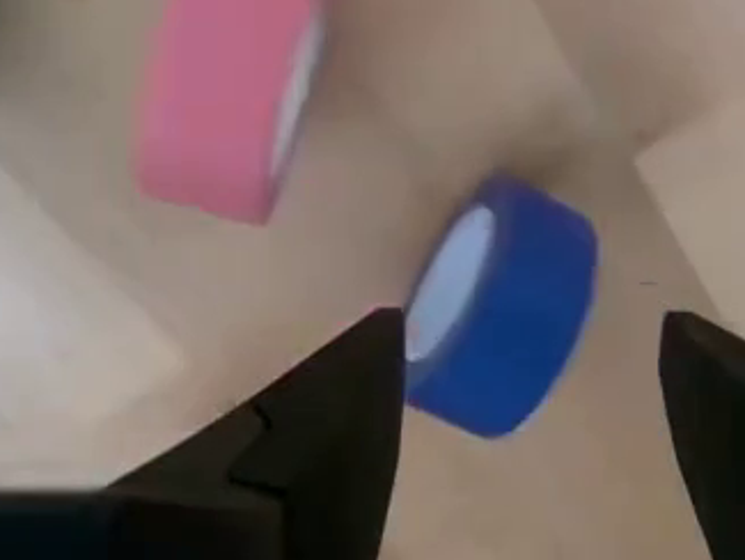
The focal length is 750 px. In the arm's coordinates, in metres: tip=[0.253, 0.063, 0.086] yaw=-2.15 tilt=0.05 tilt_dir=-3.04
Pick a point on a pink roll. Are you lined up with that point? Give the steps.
Pink roll: pixel (237, 44)
Spot straight below the gripper: (512, 210)
Offset right in the image ~ -0.050 m
Offset up in the image ~ 0.038 m
Image right, in the arm's axes = (cos(yaw), sin(yaw)) = (cos(-2.15), sin(-2.15)) = (-0.547, -0.837)
Image up, in the arm's axes = (-sin(yaw), cos(yaw)) = (0.837, -0.547)
Move = offset right * image right + offset up * image up = -0.050 * (-0.547, -0.837) + 0.038 * (0.837, -0.547) = (0.059, 0.021) m
Goal = tip + move = (0.253, 0.063) + (0.059, 0.021) = (0.312, 0.084) m
Distance to move = sqrt(0.059**2 + 0.021**2) = 0.063 m
Lined up (within 0.02 m)? 0.063 >= 0.02, so no
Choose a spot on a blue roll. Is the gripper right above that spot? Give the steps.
Blue roll: pixel (503, 290)
Spot straight below the gripper: (512, 210)
Offset right in the image ~ -0.002 m
Offset up in the image ~ -0.011 m
Image right, in the arm's axes = (cos(yaw), sin(yaw)) = (cos(-2.15), sin(-2.15)) = (-0.547, -0.837)
Image up, in the arm's axes = (-sin(yaw), cos(yaw)) = (0.837, -0.547)
Move = offset right * image right + offset up * image up = -0.002 * (-0.547, -0.837) + (-0.011) * (0.837, -0.547) = (-0.008, 0.008) m
Goal = tip + move = (0.253, 0.063) + (-0.008, 0.008) = (0.245, 0.071) m
Distance to move = sqrt((-0.008)**2 + 0.008**2) = 0.011 m
Lined up (within 0.02 m)? 0.011 < 0.02, so yes
